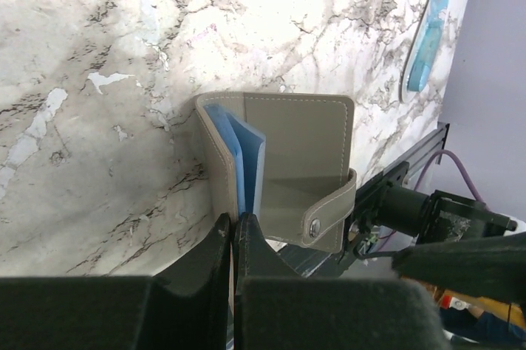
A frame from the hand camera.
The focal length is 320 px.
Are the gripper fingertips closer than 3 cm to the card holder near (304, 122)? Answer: No.
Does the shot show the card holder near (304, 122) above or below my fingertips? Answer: Above.
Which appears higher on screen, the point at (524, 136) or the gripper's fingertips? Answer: The point at (524, 136).
